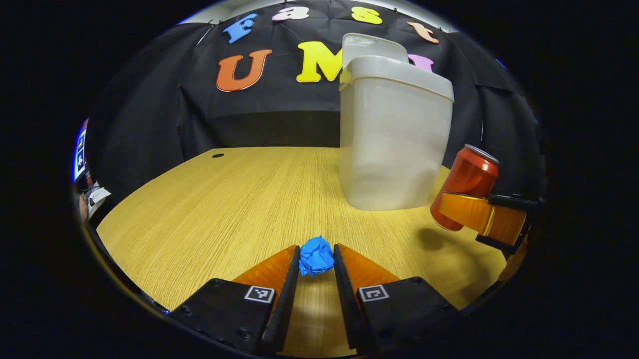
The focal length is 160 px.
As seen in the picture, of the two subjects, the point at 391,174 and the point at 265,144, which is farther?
the point at 265,144

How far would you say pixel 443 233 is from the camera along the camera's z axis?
189mm

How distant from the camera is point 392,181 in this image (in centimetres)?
23.4

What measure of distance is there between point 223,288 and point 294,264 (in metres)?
0.063

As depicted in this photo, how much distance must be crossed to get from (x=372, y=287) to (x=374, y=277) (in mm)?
21

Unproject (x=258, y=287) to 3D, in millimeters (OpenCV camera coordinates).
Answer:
(-32, 65, 64)

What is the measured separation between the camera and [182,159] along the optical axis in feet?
2.102

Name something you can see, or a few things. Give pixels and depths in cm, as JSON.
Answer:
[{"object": "wooden tabletop", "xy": [239, 199], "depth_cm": 27.0}, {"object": "crumpled blue paper ball", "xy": [316, 256], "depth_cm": 12.5}]

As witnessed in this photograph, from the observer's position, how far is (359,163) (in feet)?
0.766

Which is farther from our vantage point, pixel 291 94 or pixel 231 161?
pixel 291 94

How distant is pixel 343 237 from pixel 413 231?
0.369ft

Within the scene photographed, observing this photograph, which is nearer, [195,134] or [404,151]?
[404,151]

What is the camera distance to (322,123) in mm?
644

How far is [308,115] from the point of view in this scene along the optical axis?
62.8 cm

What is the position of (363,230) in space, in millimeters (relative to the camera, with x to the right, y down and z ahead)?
(66, 77, 213)

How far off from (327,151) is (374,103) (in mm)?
409

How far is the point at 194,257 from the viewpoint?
13.7 cm

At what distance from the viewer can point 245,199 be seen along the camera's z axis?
270 mm
